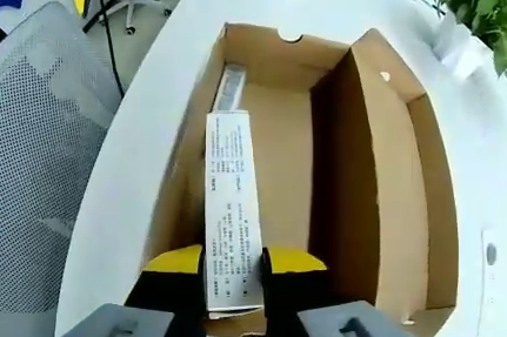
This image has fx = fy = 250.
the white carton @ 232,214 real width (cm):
2.7
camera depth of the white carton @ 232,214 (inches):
4.8
